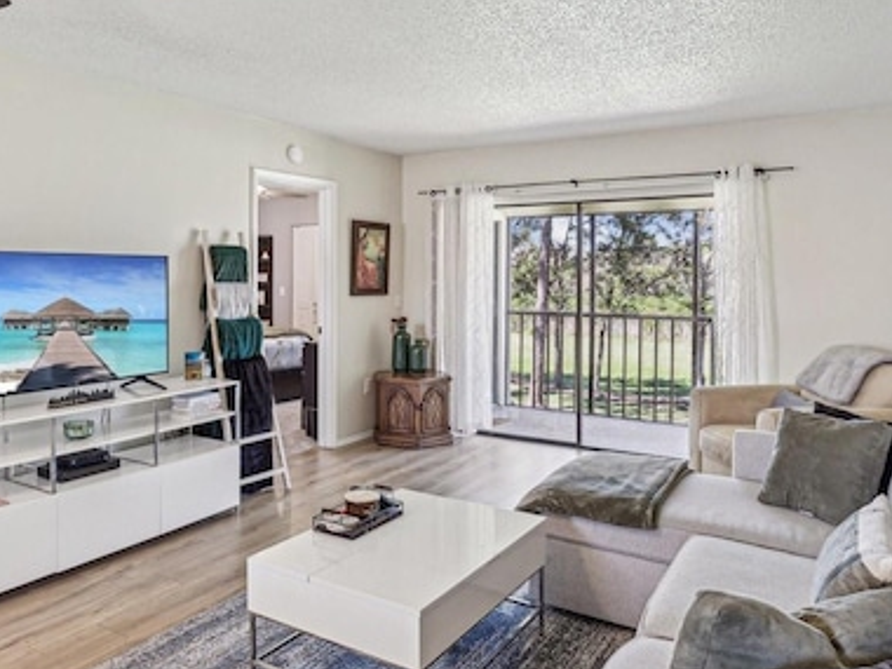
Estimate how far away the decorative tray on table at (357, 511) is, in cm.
270.3
